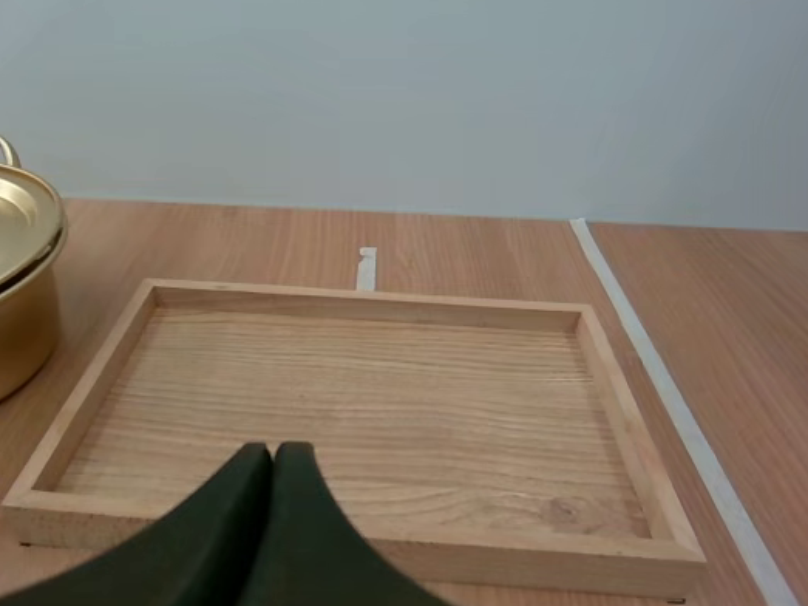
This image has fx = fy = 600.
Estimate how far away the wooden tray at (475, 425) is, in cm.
26.1
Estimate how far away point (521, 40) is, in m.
0.40
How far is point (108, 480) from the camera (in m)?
0.26
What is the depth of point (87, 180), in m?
0.48
